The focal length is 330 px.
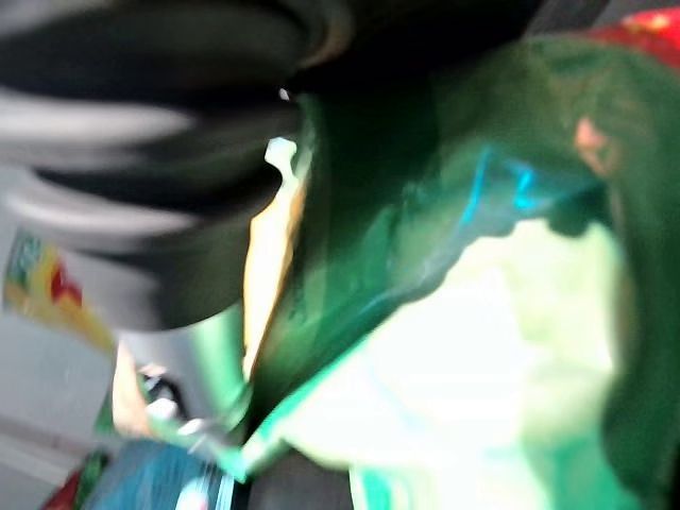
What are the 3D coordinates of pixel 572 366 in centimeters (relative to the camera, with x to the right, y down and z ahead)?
(7.0, 2.7, 9.5)

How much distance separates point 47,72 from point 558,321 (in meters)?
0.124

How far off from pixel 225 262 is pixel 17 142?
0.108 ft

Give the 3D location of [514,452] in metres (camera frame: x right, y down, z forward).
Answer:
(0.049, 0.047, 0.087)

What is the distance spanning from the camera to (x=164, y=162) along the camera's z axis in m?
0.045

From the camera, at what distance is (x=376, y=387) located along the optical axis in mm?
101

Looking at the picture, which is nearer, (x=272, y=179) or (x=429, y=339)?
(x=272, y=179)

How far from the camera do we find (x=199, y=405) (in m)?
0.088

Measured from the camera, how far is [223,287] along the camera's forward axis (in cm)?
6.8

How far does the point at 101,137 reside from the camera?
0.135 feet

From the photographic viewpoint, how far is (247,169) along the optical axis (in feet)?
0.184

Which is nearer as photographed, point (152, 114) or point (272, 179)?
point (152, 114)

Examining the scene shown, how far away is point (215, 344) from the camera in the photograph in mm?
78

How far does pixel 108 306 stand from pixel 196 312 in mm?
15

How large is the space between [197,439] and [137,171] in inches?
3.09

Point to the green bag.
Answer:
(457,319)

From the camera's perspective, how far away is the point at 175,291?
0.062m

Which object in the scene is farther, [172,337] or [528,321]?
[528,321]
